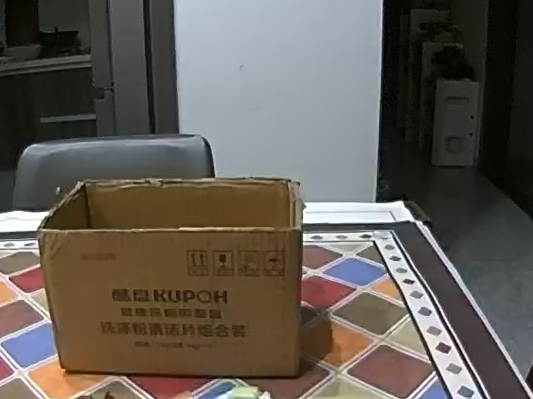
If a curtain were drawn across the photo starting from the right edge, would the cardboard box seen at (165, 274) be hidden before the centre is? Format: JSON

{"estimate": "no"}

If you counted objects on each side of the photo's vertical midline, which side's count, left or right, would leave out the cardboard box seen at (165, 274)? Format: JSON

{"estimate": "right"}

